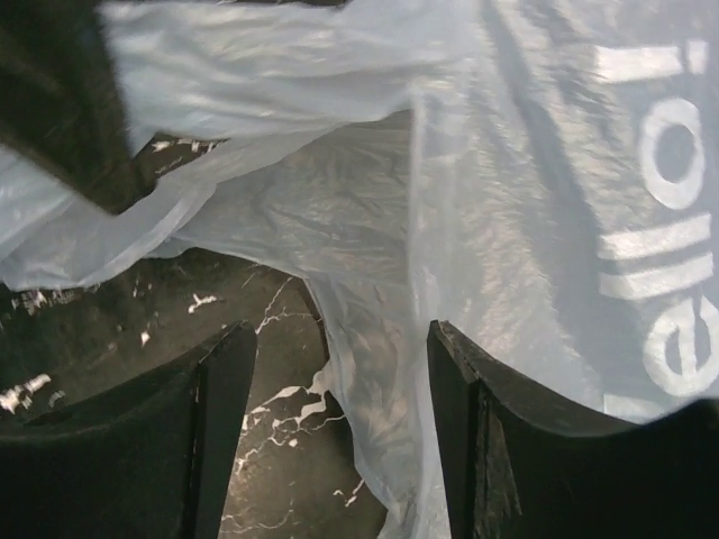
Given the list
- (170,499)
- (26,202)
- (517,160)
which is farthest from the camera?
(517,160)

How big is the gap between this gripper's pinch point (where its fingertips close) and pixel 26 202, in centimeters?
11.2

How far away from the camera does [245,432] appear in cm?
25.9

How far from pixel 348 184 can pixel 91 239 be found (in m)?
0.134

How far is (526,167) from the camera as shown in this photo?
0.221 meters

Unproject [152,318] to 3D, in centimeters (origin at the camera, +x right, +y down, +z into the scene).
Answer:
(-11.3, 2.7, 26.6)

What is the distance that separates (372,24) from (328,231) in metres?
0.151

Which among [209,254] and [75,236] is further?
[209,254]

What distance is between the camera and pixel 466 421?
95 millimetres

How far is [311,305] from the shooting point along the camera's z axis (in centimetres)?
27.4

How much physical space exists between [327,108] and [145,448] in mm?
97

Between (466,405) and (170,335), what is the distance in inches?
8.31

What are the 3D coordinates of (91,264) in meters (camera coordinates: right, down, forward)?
(-0.101, -0.002, 0.183)

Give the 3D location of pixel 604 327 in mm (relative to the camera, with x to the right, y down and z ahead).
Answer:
(117, 28, 229)

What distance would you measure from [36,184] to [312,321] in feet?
0.492

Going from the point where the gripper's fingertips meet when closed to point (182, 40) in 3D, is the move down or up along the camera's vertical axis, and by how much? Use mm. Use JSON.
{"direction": "up", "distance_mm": 73}

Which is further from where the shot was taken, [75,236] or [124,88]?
[75,236]

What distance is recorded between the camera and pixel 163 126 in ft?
0.411

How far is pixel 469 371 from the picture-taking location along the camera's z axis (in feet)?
0.326

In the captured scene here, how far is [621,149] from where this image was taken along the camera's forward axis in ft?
0.749

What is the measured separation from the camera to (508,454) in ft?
0.226

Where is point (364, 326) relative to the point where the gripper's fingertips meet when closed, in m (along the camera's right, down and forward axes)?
(0.009, 0.012, 0.121)

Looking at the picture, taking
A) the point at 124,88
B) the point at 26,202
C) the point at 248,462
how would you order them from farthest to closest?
the point at 248,462
the point at 26,202
the point at 124,88

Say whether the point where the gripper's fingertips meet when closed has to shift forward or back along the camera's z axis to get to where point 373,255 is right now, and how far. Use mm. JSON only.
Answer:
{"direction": "forward", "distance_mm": 119}

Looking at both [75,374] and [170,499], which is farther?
[75,374]

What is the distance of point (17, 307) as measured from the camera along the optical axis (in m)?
0.261
